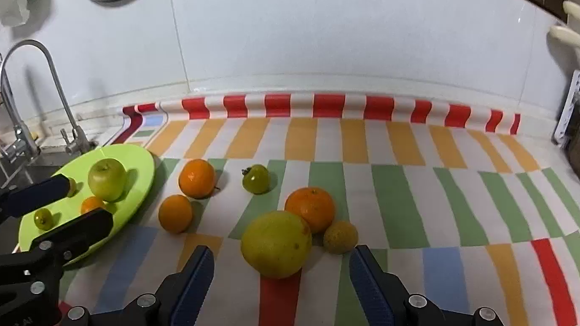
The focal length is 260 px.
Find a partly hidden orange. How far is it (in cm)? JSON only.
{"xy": [311, 204], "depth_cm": 20.0}
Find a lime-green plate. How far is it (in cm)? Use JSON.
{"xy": [138, 161], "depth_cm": 29.9}
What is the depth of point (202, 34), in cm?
33.5
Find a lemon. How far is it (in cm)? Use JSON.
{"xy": [339, 239], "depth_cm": 18.8}
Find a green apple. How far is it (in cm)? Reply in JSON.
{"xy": [108, 173], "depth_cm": 23.7}
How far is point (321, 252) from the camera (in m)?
0.20
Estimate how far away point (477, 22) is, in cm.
24.8
